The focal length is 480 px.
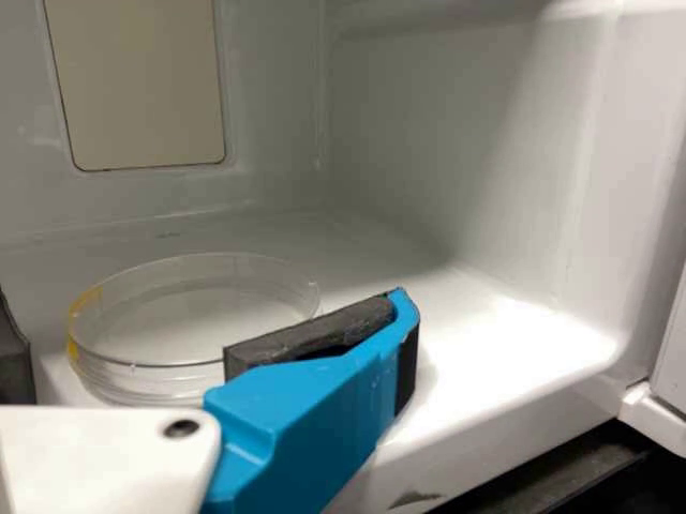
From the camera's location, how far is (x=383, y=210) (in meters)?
0.308

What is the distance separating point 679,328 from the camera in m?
0.171

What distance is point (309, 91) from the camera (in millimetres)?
346

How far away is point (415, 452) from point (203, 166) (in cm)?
25.3

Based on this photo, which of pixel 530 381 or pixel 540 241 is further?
pixel 540 241

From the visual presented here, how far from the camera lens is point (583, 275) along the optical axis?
18.9cm

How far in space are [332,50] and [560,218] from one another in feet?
0.662

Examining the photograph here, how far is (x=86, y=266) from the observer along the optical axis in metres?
0.267

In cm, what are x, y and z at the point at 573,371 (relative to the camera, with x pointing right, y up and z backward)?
(8.6, -4.3, -17.7)

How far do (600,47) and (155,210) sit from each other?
0.893 feet

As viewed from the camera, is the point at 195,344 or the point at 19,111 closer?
the point at 195,344

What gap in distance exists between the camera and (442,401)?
161mm

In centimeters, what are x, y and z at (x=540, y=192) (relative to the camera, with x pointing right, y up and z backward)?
(8.2, 2.5, -19.8)

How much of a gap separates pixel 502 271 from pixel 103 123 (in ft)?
0.815

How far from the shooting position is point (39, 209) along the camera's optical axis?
11.66 inches

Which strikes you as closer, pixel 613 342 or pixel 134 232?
pixel 613 342

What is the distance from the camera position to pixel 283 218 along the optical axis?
334 millimetres
